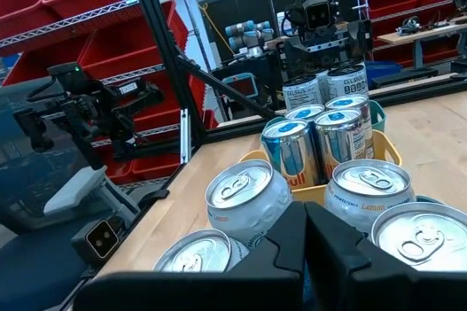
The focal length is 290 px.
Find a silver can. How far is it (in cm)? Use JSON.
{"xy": [249, 198], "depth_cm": 19.2}
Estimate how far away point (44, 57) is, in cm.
180.7
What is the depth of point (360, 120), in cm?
30.2
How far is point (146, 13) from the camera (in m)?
0.663
